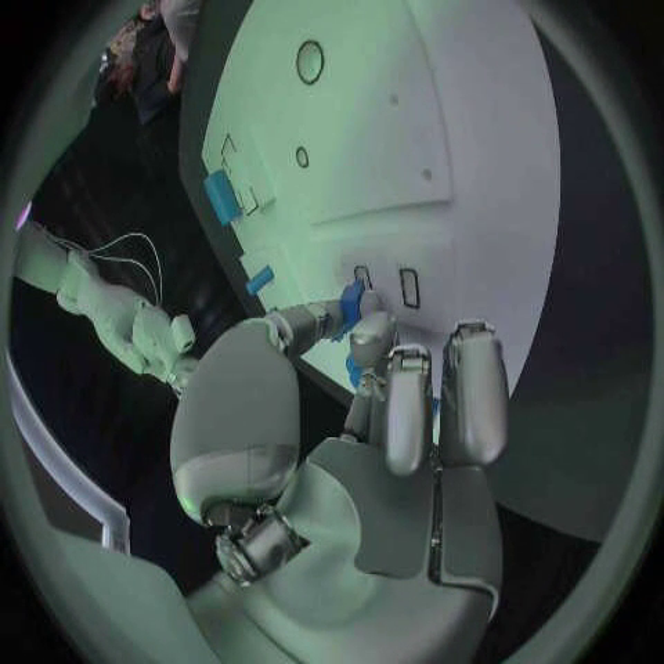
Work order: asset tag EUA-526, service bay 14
what is distance between the surface at 426,238 and the board @ 443,154
Use a full sentence.
=> The actual distance between the surface at 426,238 and the board @ 443,154 is close to 3.7 centimeters.
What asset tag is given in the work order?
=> The asset tag is EUA-526.
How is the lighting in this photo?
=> It is dim, with a greenish tint over much of the view and dark corners.
Depth ordering question: the surface at 430,310 in front of the board @ 443,154 relative to the camera?
=> no
The surface at 414,154 or the surface at 295,271, which one's closer? Use a full sentence.
=> From the camera's viewpoint, the closer of the surface at 295,271 and the surface at 414,154 is the surface at 414,154.
For this image, determine the depth of the surface at 237,233. Use a full sentence.
=> From the look of it, the surface at 237,233 is 27.0 centimeters from the camera.
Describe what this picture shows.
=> A fisheye view shows a grey robotic hand with its fingers at a pale board marked with dark outlines, holding or touching something blue, while another pale robotic limb is off to the left.
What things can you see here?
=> A grey robot hand, a white surface with outlined shapes, some blue pieces, another pale robot arm or hand with thin wires, and part of a person.
